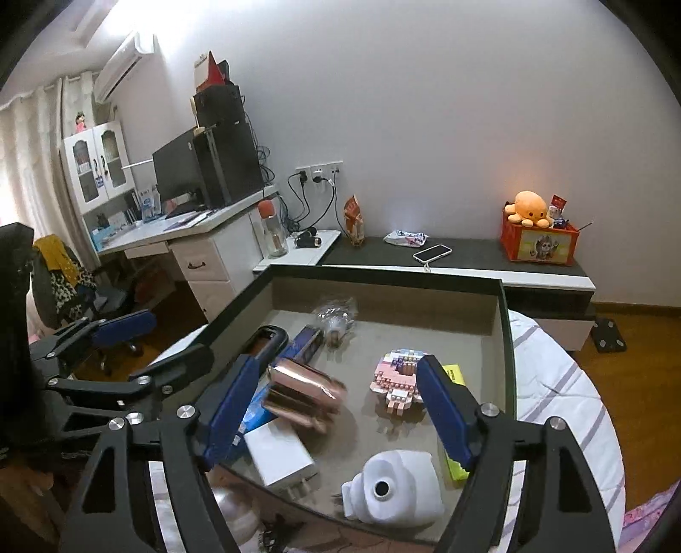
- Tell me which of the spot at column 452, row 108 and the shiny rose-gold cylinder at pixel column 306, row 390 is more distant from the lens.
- the spot at column 452, row 108
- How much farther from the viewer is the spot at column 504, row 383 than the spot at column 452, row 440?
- roughly 3.1 inches
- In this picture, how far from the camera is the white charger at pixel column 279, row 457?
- roughly 6.0 inches
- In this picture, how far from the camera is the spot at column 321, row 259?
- roughly 43.8 inches
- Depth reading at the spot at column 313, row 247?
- roughly 45.5 inches
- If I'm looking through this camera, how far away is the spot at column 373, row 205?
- roughly 45.7 inches
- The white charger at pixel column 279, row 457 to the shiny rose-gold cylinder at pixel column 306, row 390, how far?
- roughly 2.1 inches
